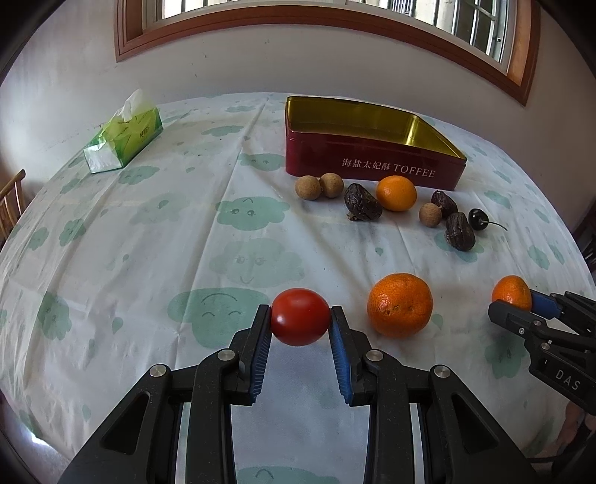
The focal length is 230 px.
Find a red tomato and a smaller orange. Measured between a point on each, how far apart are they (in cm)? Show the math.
Red tomato: pixel (301, 315), depth ≈ 10.1 cm
Smaller orange: pixel (396, 192), depth ≈ 19.6 cm
Offset in the image plane ≈ 12.3 cm
Depth offset = 19.6 − 10.1 = 9.5 cm
Straight-line distance = √(offset in the image plane² + depth offset²) = √(12.3² + 9.5²) = 15.5 cm
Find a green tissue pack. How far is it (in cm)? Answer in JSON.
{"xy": [135, 123], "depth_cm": 26.0}
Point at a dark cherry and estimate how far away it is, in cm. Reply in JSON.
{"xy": [479, 220], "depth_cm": 20.2}
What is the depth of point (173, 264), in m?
0.161
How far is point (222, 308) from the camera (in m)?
0.143
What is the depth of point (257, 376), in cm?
7.2
